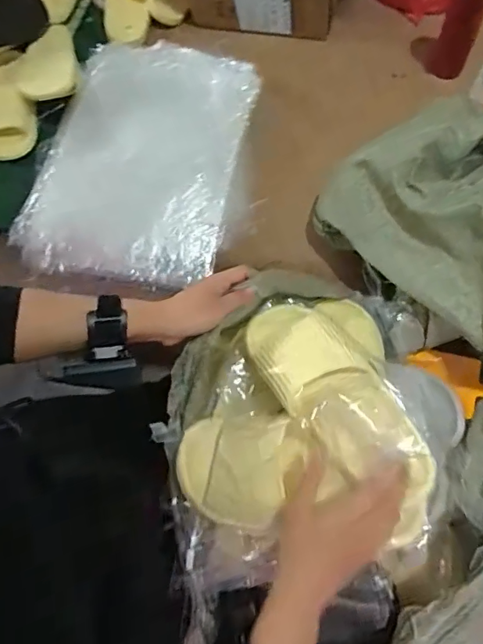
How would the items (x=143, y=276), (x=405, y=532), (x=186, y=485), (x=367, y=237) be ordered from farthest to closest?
(x=143, y=276), (x=367, y=237), (x=186, y=485), (x=405, y=532)

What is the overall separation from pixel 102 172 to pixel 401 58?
1.885 ft

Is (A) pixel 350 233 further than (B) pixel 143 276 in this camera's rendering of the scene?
No

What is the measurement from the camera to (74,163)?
790 mm

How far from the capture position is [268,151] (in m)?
0.938

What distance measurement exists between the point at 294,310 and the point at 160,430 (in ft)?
0.697

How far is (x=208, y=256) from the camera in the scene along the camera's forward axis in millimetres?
725

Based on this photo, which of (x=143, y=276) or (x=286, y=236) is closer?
(x=143, y=276)

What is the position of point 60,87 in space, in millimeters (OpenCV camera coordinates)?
(-314, -415, 797)

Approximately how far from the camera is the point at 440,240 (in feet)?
1.847

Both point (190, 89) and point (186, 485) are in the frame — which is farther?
point (190, 89)

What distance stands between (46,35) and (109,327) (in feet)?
2.217

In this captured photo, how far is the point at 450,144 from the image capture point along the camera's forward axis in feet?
1.769

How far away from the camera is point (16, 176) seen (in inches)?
32.59

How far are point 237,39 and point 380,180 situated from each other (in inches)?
19.65

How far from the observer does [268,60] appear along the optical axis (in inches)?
32.50

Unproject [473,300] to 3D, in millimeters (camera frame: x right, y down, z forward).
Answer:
(297, -28, 555)

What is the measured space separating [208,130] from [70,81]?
0.890ft

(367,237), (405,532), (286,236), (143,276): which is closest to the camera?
(405,532)

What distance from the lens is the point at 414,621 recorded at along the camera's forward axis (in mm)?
522

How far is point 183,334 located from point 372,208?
306mm

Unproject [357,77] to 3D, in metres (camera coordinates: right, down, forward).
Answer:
(0.222, -0.472, 0.798)

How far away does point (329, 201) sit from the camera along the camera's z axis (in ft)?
2.087
